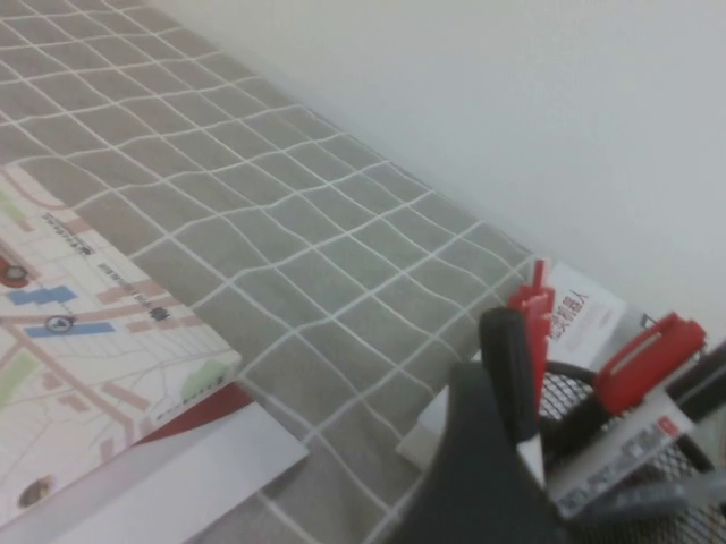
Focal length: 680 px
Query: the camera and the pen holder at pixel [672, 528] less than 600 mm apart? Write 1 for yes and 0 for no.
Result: 1
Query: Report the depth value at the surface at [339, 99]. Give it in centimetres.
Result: 59.5
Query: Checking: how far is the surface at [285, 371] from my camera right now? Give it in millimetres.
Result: 341
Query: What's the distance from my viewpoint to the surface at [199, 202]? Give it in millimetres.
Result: 428
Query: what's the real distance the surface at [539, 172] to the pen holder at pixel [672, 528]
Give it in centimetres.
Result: 28.0
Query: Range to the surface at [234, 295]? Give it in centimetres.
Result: 37.1
